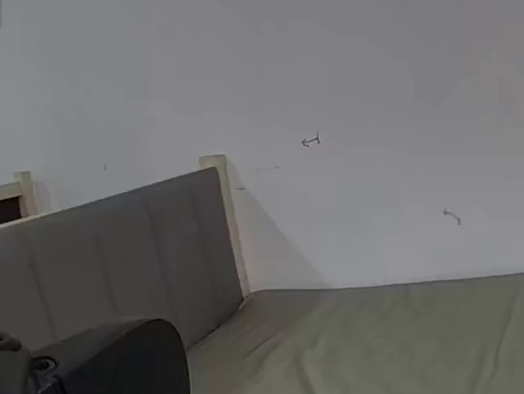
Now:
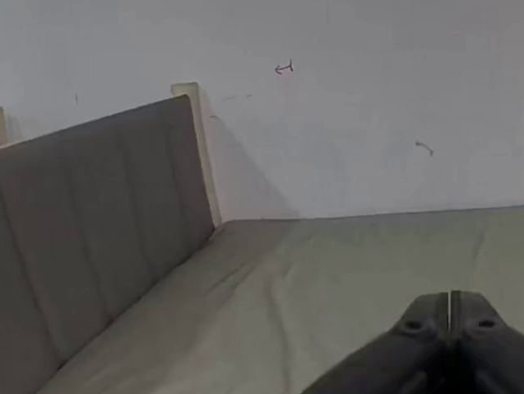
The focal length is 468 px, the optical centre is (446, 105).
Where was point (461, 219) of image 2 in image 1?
[490, 285]
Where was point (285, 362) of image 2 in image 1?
out of view
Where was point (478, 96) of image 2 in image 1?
[503, 163]
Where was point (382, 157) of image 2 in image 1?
[410, 225]
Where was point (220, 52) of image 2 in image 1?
[248, 124]
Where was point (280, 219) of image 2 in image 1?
[310, 288]
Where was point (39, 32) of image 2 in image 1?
[68, 100]
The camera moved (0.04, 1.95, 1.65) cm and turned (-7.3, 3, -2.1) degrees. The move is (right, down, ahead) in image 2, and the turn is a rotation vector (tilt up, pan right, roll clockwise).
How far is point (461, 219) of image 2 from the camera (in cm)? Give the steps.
In image 1: (490, 285)
Lens distortion: too large to triangulate
Estimated depth: about 107.0 cm
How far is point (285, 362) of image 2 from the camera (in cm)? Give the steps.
In image 1: out of view, so can't triangulate
Estimated depth: about 58.0 cm
